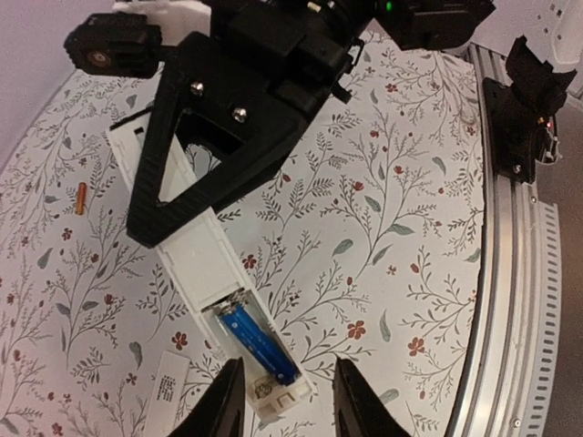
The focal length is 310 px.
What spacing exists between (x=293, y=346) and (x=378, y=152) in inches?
9.38

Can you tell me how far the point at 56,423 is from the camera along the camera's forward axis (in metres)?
0.222

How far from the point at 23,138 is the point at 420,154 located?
2.057ft

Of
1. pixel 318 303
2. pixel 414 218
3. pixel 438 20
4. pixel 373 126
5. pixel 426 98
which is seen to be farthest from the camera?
pixel 426 98

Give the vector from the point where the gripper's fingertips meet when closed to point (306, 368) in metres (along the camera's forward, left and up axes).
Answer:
(0.167, -0.016, -0.088)

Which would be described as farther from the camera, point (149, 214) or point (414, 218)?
point (414, 218)

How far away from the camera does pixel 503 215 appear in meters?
0.320

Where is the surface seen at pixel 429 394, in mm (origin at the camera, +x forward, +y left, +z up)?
(243, -135, -173)

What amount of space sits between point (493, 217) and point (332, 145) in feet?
0.712

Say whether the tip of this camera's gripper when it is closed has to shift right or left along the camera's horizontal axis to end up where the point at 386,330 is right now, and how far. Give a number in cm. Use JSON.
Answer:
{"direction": "right", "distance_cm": 9.3}

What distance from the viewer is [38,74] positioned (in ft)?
1.317

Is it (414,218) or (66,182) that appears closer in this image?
(414,218)

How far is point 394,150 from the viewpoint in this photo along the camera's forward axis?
1.178 ft

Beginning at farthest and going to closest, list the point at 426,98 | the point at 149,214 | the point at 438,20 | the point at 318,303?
the point at 426,98, the point at 318,303, the point at 438,20, the point at 149,214

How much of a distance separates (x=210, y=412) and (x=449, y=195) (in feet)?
1.141

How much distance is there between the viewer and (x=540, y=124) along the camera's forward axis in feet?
1.044

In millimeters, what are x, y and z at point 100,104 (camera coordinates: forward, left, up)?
(408, 297, 173)

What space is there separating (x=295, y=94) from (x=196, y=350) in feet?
0.816

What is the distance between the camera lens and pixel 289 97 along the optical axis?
11.7cm

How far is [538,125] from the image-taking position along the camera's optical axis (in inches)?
12.69

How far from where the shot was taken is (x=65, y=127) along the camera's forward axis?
1.290 ft

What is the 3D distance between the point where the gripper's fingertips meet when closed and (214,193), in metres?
0.072

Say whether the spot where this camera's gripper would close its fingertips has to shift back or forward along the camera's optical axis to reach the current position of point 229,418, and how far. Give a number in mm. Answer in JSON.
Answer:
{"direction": "back", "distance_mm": 20}

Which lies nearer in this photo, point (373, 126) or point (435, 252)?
point (435, 252)

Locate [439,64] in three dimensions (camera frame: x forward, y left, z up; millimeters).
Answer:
(437, -251, 251)

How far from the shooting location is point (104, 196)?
0.338 meters

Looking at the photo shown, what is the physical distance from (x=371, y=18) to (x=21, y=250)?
46.8 cm
